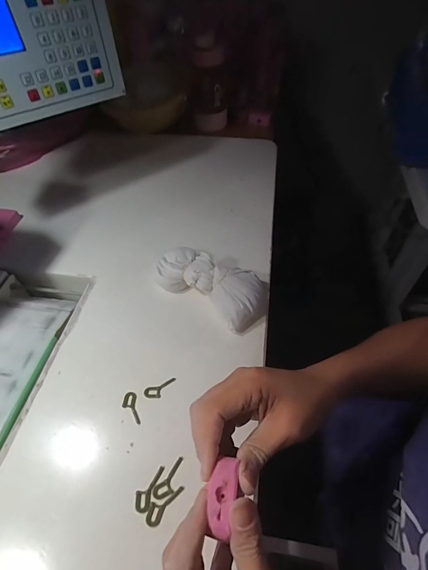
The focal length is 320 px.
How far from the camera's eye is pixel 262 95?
920 millimetres

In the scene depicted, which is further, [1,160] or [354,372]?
[1,160]

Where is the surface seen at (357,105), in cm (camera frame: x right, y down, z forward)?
(48.2, -60.3, 109.0)

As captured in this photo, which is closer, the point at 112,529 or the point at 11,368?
the point at 11,368

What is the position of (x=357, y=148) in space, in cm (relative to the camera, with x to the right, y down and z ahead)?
(38.9, -37.1, 88.3)

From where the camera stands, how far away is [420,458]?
0.896 feet

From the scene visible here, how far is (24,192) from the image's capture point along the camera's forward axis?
2.072 feet

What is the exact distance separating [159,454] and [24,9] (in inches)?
31.61

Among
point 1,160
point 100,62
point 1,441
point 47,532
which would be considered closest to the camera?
point 1,441

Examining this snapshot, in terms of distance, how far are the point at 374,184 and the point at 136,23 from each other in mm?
789

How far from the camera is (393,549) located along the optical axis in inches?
11.46

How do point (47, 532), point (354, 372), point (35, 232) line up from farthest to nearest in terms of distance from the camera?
1. point (47, 532)
2. point (35, 232)
3. point (354, 372)

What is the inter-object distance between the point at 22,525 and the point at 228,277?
0.60 metres

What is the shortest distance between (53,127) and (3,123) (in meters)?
0.32

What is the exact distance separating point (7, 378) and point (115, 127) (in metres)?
0.60

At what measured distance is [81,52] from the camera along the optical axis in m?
0.42

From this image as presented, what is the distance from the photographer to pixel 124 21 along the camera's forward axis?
0.79 metres

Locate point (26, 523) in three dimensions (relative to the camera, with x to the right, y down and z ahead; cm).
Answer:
(-34.2, 43.7, 59.3)

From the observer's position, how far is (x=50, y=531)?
612 mm

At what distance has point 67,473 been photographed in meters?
0.66

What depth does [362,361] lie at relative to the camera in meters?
0.31

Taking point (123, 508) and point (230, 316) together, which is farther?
point (123, 508)

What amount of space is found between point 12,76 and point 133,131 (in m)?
0.39
